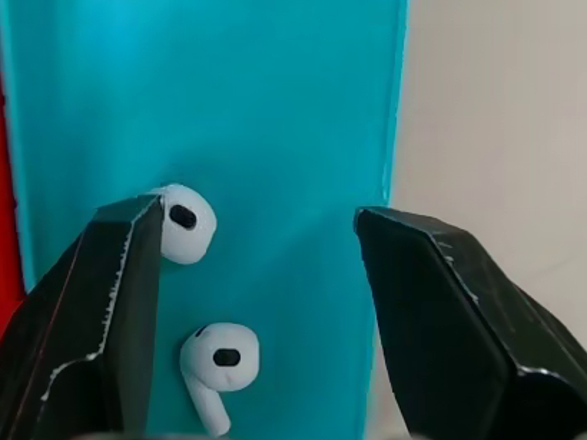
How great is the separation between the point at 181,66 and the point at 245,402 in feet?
0.246

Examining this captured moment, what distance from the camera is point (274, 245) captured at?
120 millimetres

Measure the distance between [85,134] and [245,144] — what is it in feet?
0.105

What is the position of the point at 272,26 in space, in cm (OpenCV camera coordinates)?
(-0.4, -3.8, 10.8)

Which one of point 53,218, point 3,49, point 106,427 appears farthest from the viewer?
point 53,218

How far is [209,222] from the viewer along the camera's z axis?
0.113m

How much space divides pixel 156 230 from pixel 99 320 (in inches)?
1.37

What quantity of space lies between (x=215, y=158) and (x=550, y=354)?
0.070 m

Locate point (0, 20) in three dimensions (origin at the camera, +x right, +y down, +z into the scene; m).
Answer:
(-0.046, -0.032, 0.083)

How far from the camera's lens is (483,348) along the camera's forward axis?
6.8cm

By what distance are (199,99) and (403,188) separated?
0.049 m

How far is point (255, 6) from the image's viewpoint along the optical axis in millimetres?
106

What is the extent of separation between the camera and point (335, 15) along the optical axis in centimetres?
11.0

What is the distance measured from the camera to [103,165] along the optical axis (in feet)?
0.359

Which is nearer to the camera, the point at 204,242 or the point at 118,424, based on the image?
the point at 118,424

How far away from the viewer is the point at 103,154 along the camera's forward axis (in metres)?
0.109

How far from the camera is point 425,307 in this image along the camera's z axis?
0.261ft

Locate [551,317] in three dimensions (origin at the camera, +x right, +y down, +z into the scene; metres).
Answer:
(0.031, 0.011, 0.072)

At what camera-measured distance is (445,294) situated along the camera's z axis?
0.075 meters

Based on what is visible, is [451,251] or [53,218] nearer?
[451,251]

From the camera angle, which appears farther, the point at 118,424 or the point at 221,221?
the point at 221,221

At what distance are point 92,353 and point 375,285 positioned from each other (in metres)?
0.056

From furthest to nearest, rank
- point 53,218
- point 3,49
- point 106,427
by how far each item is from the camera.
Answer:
point 53,218, point 3,49, point 106,427
